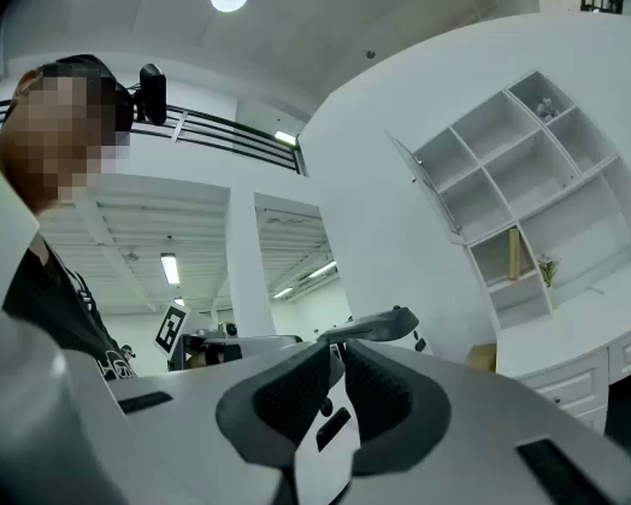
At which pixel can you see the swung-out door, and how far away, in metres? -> column 422, row 178, 0.72 m
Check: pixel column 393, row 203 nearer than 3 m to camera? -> Yes.
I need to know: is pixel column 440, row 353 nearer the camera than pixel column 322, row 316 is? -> Yes.
